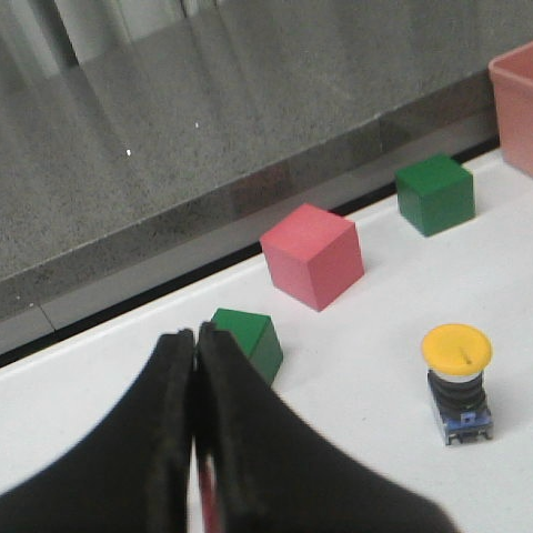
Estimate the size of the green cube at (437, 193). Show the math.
Actual span ≈ 6.8 cm
Opposite edges: (400, 208), (472, 180)
Apparent span = √((472 - 400)² + (208 - 180)²) = 77 px
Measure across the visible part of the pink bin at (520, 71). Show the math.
Actual span ≈ 10.9 cm
Opposite edges: (518, 48), (518, 167)
Apparent span = 167 - 48 = 119 px
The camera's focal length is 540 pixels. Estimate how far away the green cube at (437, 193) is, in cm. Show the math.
Depth = focal length · actual span / apparent span = 540 · 6.8 / 77 = 47.7 cm
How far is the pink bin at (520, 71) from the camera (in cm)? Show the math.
Depth = focal length · actual span / apparent span = 540 · 10.9 / 119 = 49.5 cm
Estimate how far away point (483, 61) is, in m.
0.52
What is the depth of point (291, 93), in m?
0.62
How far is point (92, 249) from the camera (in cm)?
51.0
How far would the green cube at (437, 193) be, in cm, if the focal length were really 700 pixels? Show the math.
Depth = focal length · actual span / apparent span = 700 · 6.8 / 77 = 61.8 cm
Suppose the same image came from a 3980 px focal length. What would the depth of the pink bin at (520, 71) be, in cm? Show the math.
Depth = focal length · actual span / apparent span = 3980 · 10.9 / 119 = 364.6 cm
